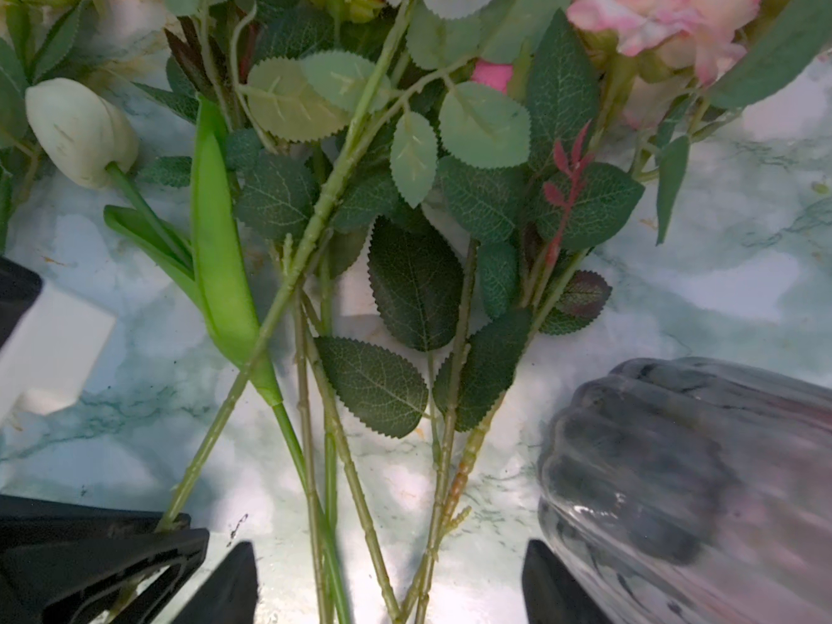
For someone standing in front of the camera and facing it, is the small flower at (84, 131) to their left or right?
right
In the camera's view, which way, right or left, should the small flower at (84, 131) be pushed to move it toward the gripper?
right
